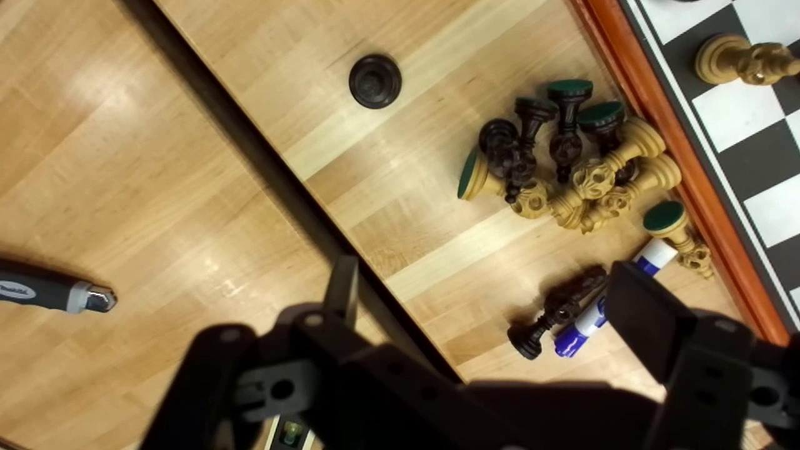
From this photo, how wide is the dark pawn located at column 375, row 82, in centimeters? Roughly 3.7 cm.
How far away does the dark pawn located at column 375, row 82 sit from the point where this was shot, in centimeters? Roughly 31.2 cm.
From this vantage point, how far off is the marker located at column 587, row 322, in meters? Roughly 0.354 m.
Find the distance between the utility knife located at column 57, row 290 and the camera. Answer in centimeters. Roughly 40.2 cm.
